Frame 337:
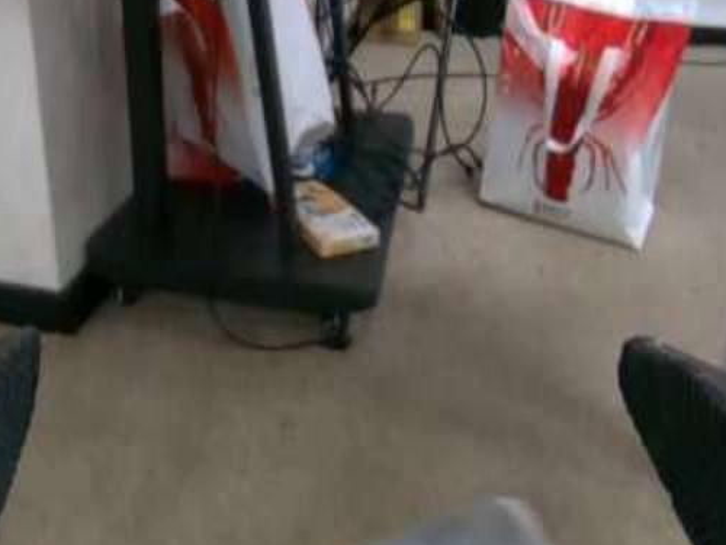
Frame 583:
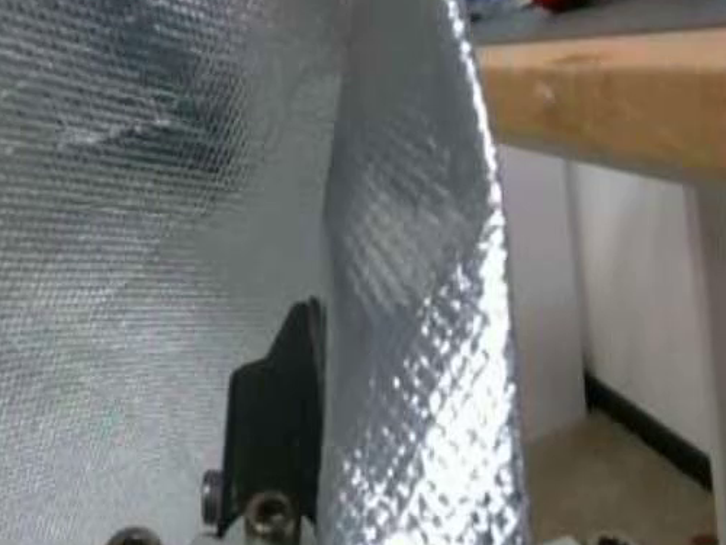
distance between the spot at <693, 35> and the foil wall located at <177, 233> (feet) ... 0.6
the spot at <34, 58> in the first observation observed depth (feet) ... 2.7
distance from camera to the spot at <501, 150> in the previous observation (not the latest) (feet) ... 4.4
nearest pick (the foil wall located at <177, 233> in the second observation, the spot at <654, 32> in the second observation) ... foil wall located at <177, 233> in the second observation
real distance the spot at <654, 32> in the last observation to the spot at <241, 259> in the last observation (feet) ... 0.6
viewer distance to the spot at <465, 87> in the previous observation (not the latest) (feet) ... 6.5
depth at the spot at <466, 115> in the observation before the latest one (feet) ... 5.9
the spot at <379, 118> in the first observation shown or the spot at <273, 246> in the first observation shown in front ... spot at <273, 246> in the first observation shown
